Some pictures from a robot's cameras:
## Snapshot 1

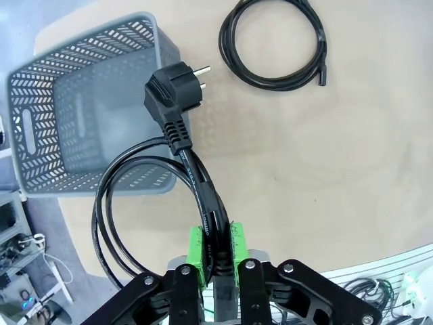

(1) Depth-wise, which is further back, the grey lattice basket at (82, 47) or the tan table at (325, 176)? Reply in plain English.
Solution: The tan table, it's more distant.
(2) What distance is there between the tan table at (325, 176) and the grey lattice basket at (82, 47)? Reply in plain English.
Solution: 0.434m or so.
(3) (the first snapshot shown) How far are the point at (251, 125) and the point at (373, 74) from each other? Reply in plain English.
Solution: Roughly 0.229m in a straight line.
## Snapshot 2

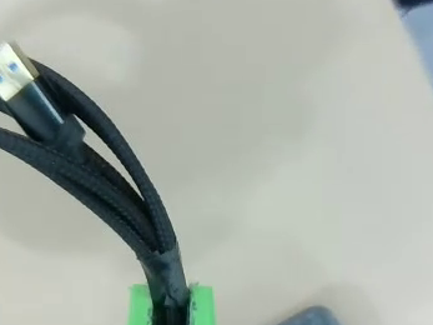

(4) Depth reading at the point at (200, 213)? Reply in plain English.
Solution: The point at (200, 213) sits about 0.317m away.
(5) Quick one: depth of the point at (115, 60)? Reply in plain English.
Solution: Estimated at 0.277m.
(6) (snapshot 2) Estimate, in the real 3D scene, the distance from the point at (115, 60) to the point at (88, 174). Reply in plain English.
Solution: Just about 0.167m.
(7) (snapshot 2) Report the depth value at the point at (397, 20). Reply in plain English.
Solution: Its depth is about 0.286m.
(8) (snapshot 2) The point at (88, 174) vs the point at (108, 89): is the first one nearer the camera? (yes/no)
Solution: Yes.
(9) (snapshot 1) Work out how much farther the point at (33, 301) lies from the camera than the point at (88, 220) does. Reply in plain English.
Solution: My estimate is 1.533m.
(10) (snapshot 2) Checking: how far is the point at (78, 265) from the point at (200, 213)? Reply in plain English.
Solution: Around 0.100m, point to point.
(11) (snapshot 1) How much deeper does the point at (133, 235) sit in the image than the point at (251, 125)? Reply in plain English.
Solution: Estimated 0.086m.
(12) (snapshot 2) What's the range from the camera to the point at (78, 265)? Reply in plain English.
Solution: That's 0.320m.
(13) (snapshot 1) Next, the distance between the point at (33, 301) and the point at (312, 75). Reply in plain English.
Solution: It comes to 3.382m.
